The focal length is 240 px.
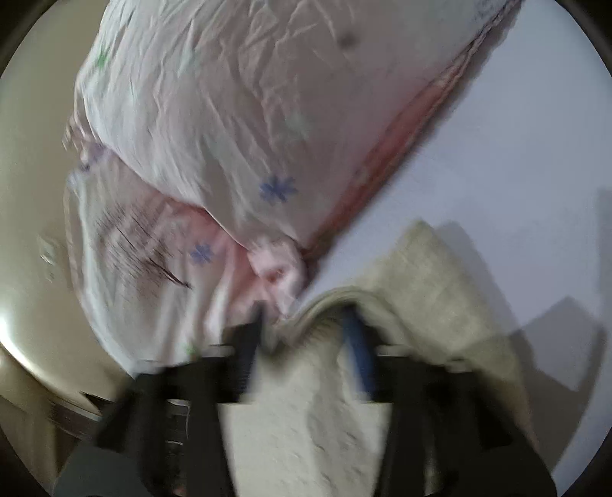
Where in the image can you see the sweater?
(440, 275)

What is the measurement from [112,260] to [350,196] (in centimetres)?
28.5

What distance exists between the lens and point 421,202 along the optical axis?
0.14 m

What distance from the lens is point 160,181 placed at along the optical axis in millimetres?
180

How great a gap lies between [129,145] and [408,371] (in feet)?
0.85

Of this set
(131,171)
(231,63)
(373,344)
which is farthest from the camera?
(131,171)

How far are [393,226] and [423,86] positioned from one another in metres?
0.11

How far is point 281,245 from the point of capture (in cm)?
21.3

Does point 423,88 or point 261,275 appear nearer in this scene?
point 423,88

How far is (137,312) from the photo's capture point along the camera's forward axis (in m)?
0.25

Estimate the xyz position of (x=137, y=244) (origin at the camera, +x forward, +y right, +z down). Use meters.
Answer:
(0.220, -0.194, -0.007)

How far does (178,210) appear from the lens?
0.746 ft

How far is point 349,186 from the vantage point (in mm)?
187

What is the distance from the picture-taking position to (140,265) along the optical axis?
0.746 ft

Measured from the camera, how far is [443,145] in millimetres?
126

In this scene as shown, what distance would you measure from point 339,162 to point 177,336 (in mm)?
293

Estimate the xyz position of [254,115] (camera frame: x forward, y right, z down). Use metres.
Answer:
(0.130, -0.034, -0.086)

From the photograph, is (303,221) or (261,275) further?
(261,275)
